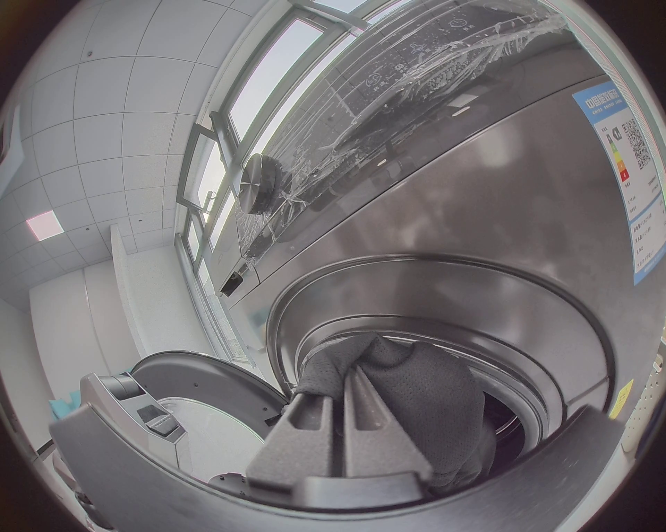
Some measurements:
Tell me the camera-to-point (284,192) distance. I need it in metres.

0.14 meters

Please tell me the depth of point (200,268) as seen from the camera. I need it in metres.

2.77 meters

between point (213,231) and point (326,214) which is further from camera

Point (213,231)

